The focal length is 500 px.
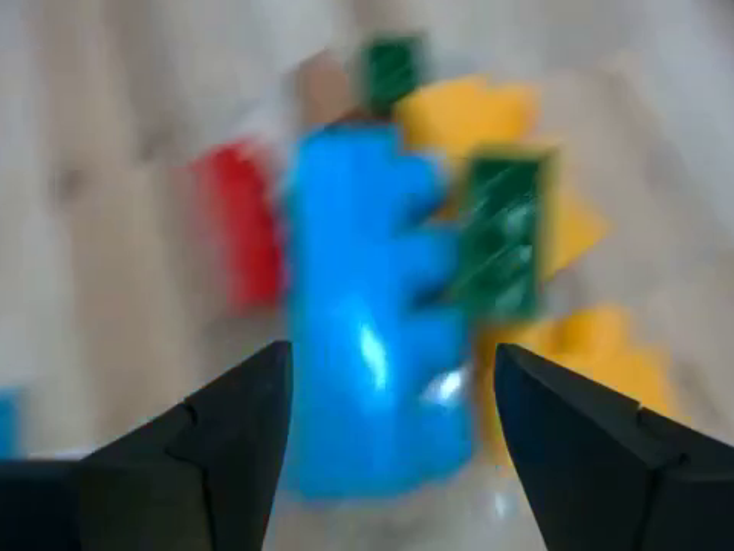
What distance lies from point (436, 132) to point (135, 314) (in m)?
0.161

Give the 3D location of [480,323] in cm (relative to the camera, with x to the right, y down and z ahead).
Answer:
(4.4, 1.9, 19.7)

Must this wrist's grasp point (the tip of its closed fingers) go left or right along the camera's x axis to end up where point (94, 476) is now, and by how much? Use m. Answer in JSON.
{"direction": "left", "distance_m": 0.027}

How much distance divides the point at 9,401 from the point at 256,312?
0.378 ft

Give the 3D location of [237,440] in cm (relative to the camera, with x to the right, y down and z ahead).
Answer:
(-1.8, 2.3, 6.8)

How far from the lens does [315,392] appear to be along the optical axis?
0.528 feet

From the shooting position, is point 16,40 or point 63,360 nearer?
point 63,360

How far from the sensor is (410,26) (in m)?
0.290

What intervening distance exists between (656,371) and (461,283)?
0.097m

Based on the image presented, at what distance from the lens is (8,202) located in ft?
0.806

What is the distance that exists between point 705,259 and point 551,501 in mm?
218

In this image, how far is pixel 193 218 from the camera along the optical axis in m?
0.246

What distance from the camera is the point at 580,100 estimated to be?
0.909 feet

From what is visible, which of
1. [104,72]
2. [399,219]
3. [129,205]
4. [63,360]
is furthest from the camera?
[104,72]

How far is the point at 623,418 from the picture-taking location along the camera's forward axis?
0.072 metres

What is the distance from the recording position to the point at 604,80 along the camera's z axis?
28.2 cm

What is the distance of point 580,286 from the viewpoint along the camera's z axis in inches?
9.50

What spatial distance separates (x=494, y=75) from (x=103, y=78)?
0.718 feet

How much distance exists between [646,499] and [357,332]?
113 mm

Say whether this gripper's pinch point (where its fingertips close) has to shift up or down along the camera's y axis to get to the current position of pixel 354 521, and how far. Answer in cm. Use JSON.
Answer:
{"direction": "down", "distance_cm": 8.2}

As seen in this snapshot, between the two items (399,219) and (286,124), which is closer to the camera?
(399,219)

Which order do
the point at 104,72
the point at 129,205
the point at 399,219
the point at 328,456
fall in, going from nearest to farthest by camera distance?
the point at 328,456 < the point at 399,219 < the point at 129,205 < the point at 104,72

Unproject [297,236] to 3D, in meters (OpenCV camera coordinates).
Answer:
(-0.025, -0.014, 0.178)

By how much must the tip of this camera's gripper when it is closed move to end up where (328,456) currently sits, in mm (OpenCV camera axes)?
(-19, 38, 46)

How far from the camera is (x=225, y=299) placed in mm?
233

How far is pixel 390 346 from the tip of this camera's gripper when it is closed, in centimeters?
6.1

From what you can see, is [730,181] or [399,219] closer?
[399,219]
